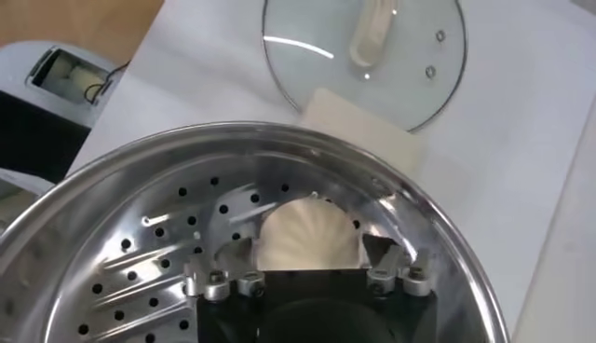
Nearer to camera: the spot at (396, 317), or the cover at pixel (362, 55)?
the spot at (396, 317)
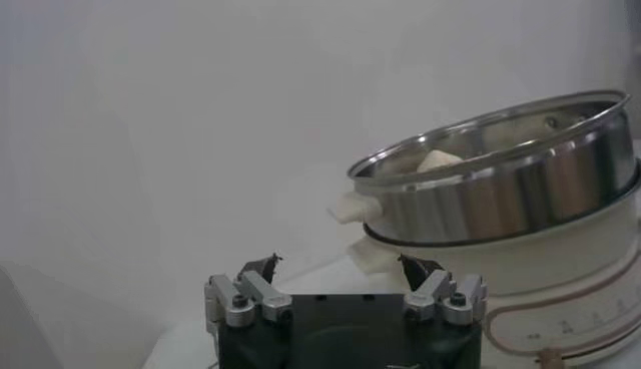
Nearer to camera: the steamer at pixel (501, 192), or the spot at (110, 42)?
the steamer at pixel (501, 192)
